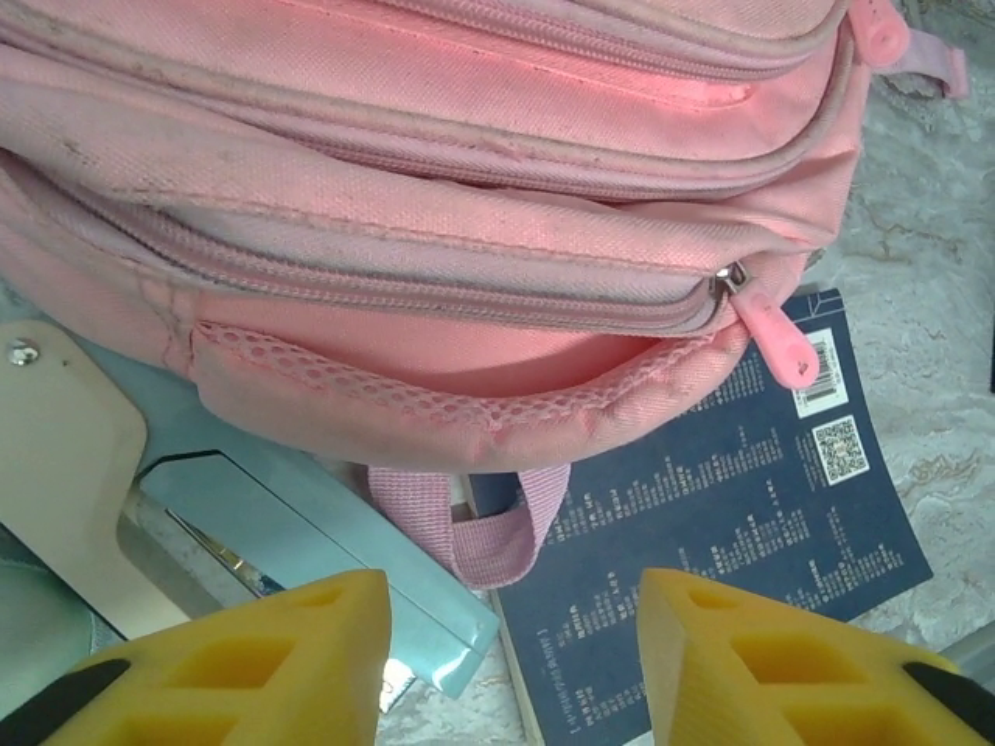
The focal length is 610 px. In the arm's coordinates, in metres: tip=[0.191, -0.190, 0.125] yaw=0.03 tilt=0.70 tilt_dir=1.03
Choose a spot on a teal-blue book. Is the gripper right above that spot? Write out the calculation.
Teal-blue book: pixel (311, 544)
Where the gripper would land: (388, 532)
Error right in the image ~ -0.019 m
Error up in the image ~ -0.002 m
Image right, in the arm's axes = (cos(yaw), sin(yaw)) = (cos(0.03), sin(0.03)) = (1.000, 0.030)
Image up, in the arm's axes = (-sin(yaw), cos(yaw)) = (-0.030, 1.000)
Move = error right * image right + error up * image up = -0.019 * (1.000, 0.030) + (-0.002) * (-0.030, 1.000) = (-0.019, -0.003) m
Target = tip + move = (0.191, -0.190) + (-0.019, -0.003) = (0.172, -0.193) m
Length of the move = sqrt((-0.019)**2 + (-0.003)**2) = 0.019 m
Lined up (within 0.02 m)? 0.019 < 0.02, so yes
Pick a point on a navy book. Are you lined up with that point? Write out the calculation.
Navy book: pixel (731, 544)
Where the gripper would land: (388, 532)
Error right in the image ~ 0.142 m
Error up in the image ~ -0.016 m
Image right, in the arm's axes = (cos(yaw), sin(yaw)) = (cos(0.03), sin(0.03)) = (1.000, 0.030)
Image up, in the arm's axes = (-sin(yaw), cos(yaw)) = (-0.030, 1.000)
Move = error right * image right + error up * image up = 0.142 * (1.000, 0.030) + (-0.016) * (-0.030, 1.000) = (0.142, -0.012) m
Target = tip + move = (0.191, -0.190) + (0.142, -0.012) = (0.333, -0.202) m
Length of the move = sqrt(0.142**2 + (-0.012)**2) = 0.143 m
Lined up (within 0.02 m)? 0.143 >= 0.02, so no
